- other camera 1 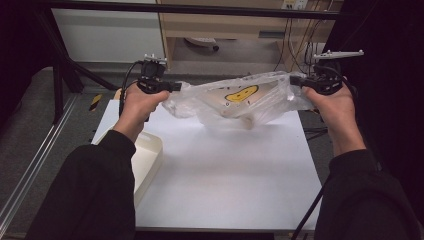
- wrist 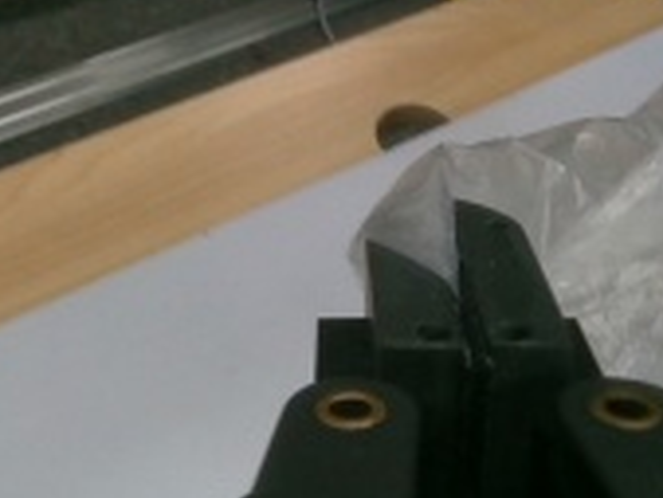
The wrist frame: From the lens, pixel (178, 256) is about 396 millimetres away.
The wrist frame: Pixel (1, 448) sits 336 millimetres from the camera.
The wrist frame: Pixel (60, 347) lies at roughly 364 millimetres from the camera.
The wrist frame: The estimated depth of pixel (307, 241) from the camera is 410 millimetres.
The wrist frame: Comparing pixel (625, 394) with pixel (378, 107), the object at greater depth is pixel (378, 107).
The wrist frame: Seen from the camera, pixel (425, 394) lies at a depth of 83 millimetres.
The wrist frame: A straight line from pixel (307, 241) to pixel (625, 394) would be 338 millimetres long.
